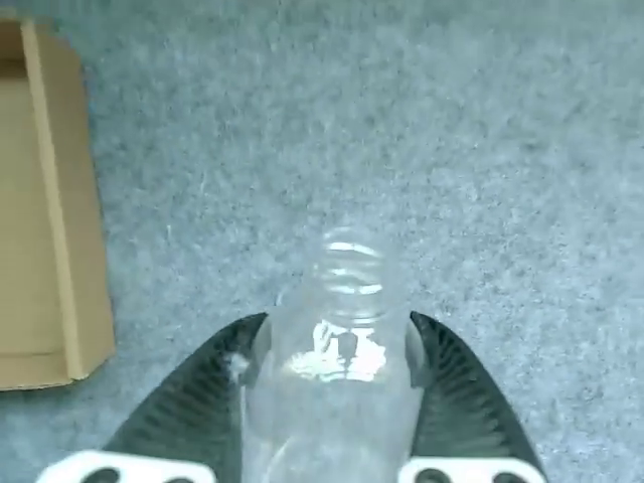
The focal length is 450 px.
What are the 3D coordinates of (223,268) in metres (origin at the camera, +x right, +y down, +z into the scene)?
(-0.057, 0.014, 0.236)

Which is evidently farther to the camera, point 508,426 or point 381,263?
point 381,263

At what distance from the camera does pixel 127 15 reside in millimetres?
221

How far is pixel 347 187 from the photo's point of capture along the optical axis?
233 mm

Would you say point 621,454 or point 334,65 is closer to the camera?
point 334,65

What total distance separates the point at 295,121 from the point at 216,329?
11.5 centimetres

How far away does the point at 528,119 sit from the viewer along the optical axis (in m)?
0.23

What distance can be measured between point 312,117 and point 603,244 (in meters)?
0.17

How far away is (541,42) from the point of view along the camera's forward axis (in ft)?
0.75

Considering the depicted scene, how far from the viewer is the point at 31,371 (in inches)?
8.34

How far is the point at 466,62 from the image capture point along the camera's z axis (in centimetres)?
22.8

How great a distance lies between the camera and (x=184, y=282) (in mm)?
236

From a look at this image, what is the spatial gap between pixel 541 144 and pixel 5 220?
0.28 meters

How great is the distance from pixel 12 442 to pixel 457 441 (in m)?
0.26

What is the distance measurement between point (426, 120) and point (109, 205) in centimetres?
16.7

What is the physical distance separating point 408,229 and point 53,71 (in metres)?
0.18

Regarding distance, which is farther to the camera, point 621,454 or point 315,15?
point 621,454

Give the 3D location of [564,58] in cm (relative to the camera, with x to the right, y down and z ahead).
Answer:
(11.6, -9.2, 22.9)

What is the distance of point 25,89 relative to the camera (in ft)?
0.73

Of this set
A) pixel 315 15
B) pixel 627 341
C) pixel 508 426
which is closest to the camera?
pixel 508 426

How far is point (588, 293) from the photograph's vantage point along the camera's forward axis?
242mm

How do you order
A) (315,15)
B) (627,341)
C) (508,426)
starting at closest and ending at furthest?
1. (508,426)
2. (315,15)
3. (627,341)

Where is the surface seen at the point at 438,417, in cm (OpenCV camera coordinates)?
(2.0, 3.3, 8.5)
